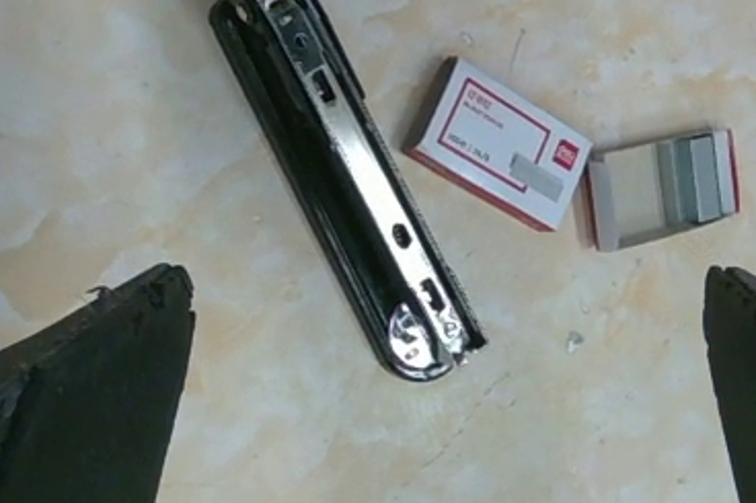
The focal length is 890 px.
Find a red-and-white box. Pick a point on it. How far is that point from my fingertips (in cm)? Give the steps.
Where the fingertips would meet: pixel (445, 292), depth: about 14.9 cm
Red-and-white box: pixel (487, 140), depth: about 32.6 cm
Forward = object depth - fingertip depth = 32.6 - 14.9 = 17.7 cm
Right of the fingertips: about 1.5 cm
Down from the fingertips: about -3.3 cm
Total distance = sqrt(forward^2 + right^2 + down^2) = sqrt(17.7^2 + 1.5^2 + (-3.3)^2) = 18.1 cm
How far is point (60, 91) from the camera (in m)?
0.27
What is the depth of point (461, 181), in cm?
32.7
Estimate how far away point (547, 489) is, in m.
0.36
